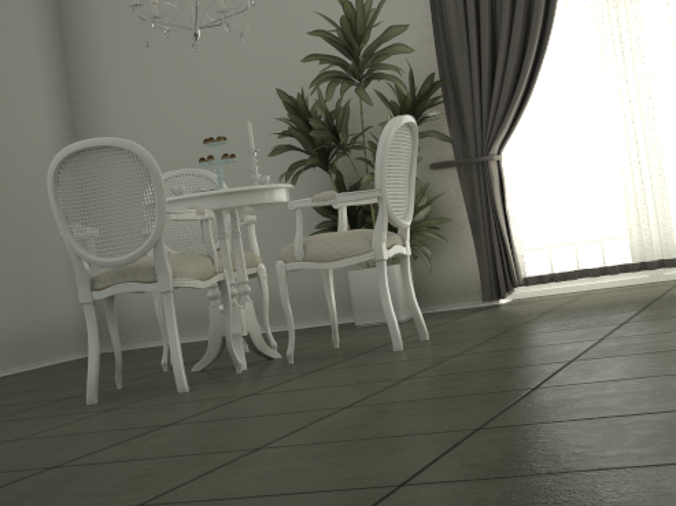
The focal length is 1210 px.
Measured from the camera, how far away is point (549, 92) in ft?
25.0

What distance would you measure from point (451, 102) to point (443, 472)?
5.49 meters

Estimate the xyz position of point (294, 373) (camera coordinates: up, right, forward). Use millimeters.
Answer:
(-498, -179, 5074)

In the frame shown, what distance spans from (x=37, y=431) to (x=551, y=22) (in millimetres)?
4382

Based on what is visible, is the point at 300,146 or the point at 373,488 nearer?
the point at 373,488

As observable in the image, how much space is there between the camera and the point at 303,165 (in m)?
7.71

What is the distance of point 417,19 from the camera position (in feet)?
26.1

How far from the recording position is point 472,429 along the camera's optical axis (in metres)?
2.92

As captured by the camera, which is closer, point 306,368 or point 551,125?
point 306,368

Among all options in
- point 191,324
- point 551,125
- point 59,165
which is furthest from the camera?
point 191,324

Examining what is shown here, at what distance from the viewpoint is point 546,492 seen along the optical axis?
2113 millimetres

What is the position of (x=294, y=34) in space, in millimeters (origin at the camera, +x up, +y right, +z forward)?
(1499, -302, 8290)

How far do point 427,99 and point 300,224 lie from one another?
2253 mm

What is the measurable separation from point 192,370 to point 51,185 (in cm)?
137

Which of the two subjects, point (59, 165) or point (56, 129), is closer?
point (59, 165)

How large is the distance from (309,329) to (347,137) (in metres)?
1.40

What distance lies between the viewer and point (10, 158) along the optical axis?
8.24m

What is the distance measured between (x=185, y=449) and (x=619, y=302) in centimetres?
365

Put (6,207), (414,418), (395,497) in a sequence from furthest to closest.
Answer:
(6,207), (414,418), (395,497)

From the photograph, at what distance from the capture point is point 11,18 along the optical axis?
8439 mm

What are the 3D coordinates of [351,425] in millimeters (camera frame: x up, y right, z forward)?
(-464, 39, 3297)

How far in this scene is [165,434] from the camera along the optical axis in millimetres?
3722

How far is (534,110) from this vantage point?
300 inches
